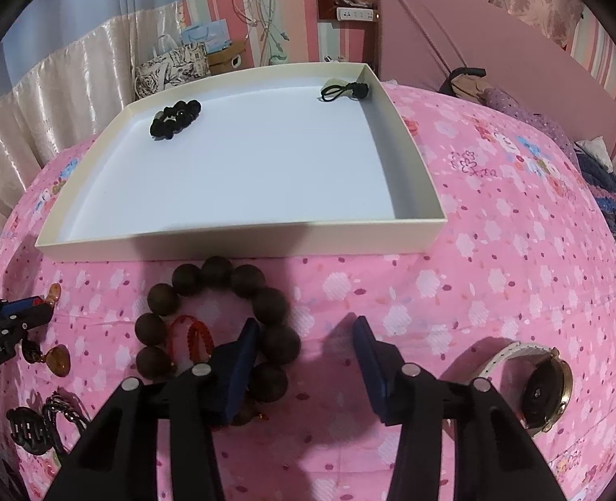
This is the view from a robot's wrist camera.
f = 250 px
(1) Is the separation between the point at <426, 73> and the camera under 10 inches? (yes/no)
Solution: No.
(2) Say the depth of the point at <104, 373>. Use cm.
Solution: 10.9 centimetres.
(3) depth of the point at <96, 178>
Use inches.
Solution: 8.3 inches.
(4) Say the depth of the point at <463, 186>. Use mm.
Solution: 163 millimetres.
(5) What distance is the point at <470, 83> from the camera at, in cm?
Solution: 67.4 centimetres.
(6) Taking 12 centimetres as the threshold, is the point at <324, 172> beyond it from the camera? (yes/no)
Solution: Yes.
